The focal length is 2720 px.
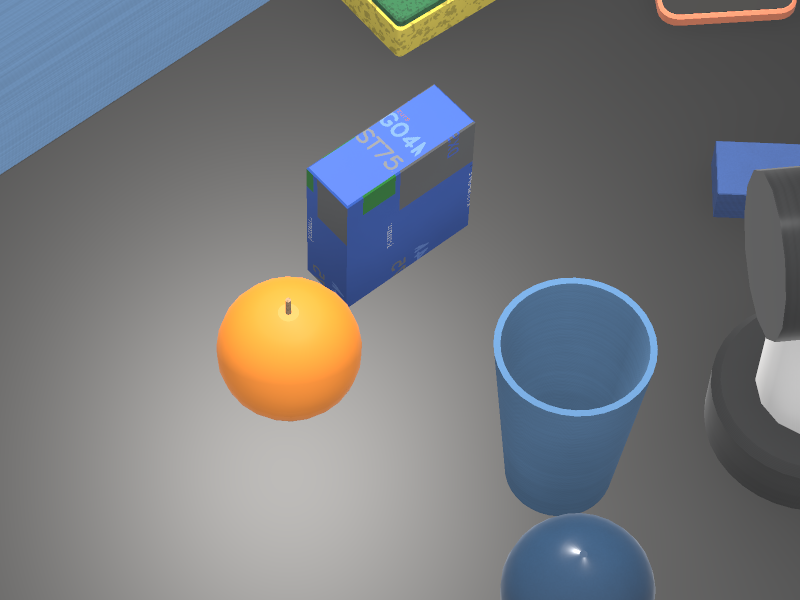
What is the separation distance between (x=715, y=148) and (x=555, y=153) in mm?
79

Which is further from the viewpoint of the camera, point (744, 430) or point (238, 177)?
point (238, 177)

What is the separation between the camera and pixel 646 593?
1.155 metres

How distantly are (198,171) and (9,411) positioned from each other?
160 mm

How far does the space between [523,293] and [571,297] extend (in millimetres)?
24

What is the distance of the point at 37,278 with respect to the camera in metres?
1.295

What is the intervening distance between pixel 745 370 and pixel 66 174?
0.346m

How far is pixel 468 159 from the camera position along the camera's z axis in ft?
4.163

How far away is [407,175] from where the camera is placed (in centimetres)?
123.8

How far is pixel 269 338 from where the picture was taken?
1.210m

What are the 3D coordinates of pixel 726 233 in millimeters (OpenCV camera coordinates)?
(158, -32, 1318)

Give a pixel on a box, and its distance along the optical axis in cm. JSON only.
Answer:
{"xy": [389, 195], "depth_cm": 123.9}

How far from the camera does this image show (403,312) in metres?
1.289

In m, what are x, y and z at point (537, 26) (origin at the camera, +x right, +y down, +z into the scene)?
(0.070, -0.139, 1.387)

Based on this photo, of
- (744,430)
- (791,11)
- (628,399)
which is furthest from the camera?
(791,11)

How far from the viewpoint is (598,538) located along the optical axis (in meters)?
1.151

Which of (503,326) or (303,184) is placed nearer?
(503,326)

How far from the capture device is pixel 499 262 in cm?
130.6
